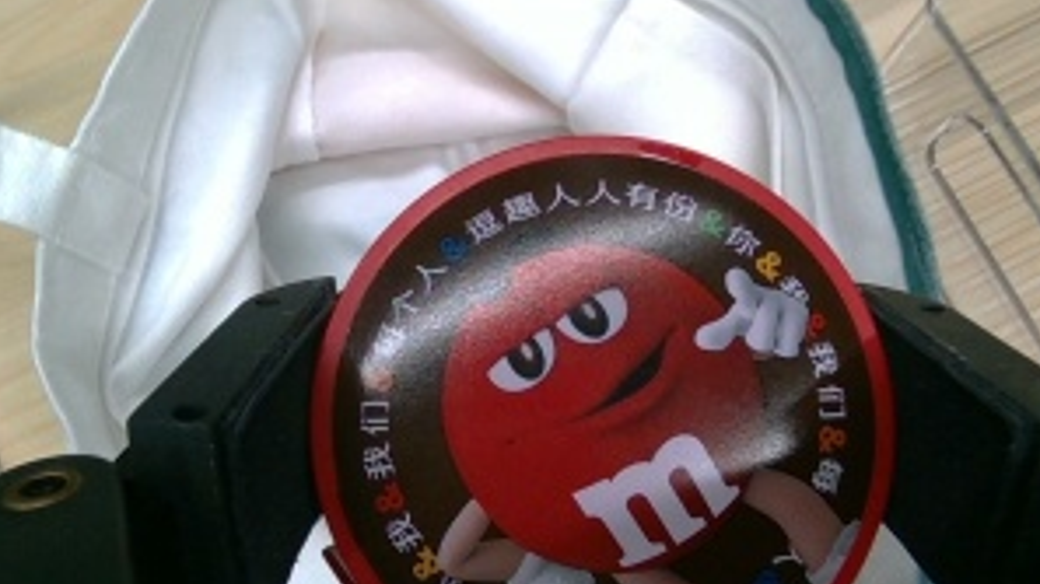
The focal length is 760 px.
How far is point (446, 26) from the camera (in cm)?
26.5
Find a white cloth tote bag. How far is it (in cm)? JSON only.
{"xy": [355, 57], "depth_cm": 26.7}
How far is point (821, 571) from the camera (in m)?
0.080
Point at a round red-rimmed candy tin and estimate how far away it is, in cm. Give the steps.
Position in the image: (604, 386)
Opposite edges: (316, 428), (891, 428)
Span in the image = 891 - 316 = 575 px
Actual span ~ 6.2 cm
Distance from the camera = focal length * actual span / span in the image = 760 * 6.2 / 575 = 8.2 cm
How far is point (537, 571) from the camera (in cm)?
7.9
